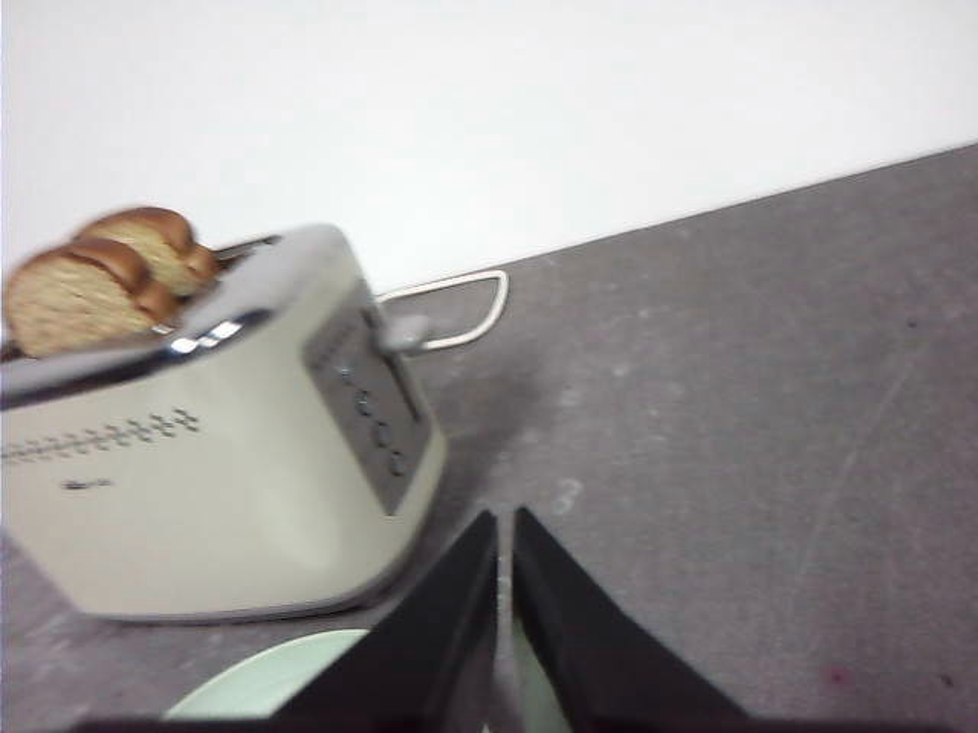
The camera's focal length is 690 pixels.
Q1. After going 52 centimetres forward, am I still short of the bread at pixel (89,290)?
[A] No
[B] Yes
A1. A

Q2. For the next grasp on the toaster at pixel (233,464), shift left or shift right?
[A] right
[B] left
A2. B

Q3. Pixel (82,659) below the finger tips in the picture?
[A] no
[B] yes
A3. B

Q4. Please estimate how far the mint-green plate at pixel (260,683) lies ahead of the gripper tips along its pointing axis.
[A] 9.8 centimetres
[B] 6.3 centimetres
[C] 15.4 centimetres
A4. C

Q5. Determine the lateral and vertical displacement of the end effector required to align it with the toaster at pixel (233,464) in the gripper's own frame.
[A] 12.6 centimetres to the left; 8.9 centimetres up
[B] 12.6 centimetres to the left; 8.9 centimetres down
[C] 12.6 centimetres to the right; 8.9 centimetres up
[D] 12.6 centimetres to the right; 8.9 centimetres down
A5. B

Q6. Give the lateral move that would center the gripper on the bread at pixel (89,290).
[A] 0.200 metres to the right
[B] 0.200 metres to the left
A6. B

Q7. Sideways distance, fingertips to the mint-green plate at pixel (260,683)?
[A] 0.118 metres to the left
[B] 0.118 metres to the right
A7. A

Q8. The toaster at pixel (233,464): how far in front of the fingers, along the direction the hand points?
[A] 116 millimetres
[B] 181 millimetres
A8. B

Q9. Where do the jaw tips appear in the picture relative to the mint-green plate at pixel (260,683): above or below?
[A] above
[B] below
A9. A

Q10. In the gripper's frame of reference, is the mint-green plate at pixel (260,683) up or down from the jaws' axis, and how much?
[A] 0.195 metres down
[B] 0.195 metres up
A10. A

